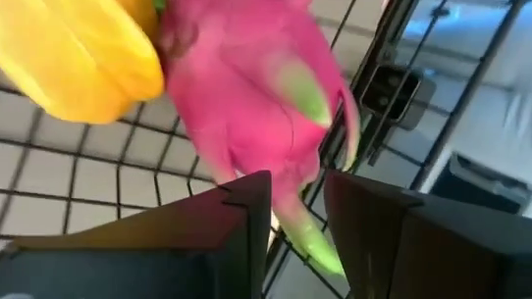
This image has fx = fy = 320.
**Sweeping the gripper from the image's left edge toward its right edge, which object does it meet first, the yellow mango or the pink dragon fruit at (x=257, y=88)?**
The yellow mango

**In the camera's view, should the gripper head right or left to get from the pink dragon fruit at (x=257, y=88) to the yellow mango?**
Left

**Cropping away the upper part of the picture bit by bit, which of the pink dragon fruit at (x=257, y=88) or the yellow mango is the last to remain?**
The pink dragon fruit

